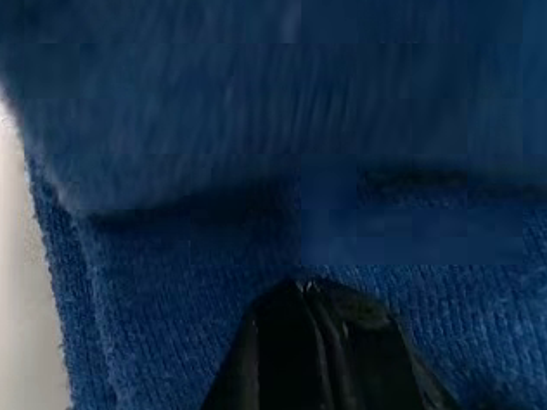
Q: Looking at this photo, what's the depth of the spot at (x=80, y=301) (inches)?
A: 3.9 inches
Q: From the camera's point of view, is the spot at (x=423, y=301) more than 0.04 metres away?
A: Yes
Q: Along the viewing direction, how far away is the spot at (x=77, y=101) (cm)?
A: 8.1 centimetres
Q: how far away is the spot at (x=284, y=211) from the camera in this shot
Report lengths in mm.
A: 92 millimetres
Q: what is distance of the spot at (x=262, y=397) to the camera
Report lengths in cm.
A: 6.8 centimetres
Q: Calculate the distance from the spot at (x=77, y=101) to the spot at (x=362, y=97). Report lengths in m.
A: 0.034 metres
